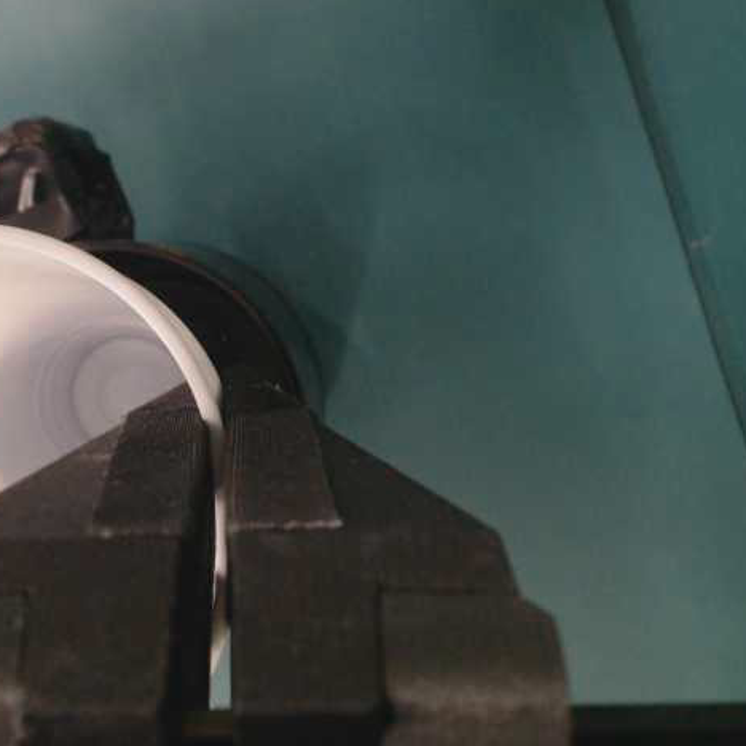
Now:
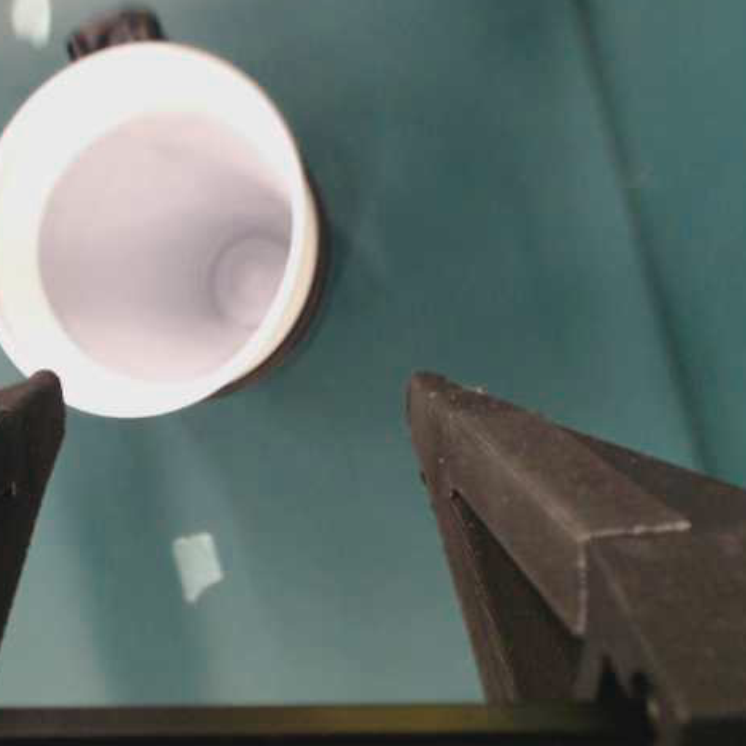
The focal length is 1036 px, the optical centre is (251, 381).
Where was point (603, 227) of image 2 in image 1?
[722, 290]
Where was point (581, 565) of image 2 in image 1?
on the gripper
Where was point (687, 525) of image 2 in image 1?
on the gripper
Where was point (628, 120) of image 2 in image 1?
out of view
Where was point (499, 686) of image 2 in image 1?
on the gripper
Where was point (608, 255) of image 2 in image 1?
[729, 328]
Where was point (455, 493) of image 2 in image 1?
on the gripper
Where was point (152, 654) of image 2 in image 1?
out of view
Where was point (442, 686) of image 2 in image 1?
out of view
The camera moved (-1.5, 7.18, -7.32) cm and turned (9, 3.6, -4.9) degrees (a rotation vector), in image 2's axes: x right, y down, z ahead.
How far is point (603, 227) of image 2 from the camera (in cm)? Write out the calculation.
Match in image 1: (722, 290)
Lens distortion: small
Corrected for the turn = (722, 290) rotated by (-9, -3.6, 4.9) degrees = (645, 490)
Shift in y = 490 - 227 = 263 px
Pixels from centre = 490 - 381 = 109 px
Depth = (focal length · move down - pixels from centre · move ahead) / shift = (1036 · 7.18 - 109 · (-7.32)) / 263 = (7438.48 - (-797.88)) / 263 = 8236.36 / 263 = 31.3 cm
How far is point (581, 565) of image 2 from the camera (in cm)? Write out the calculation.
Match in image 1: it moves with the camera, so can't triangulate
Depth by eye ≈ 8.9 cm
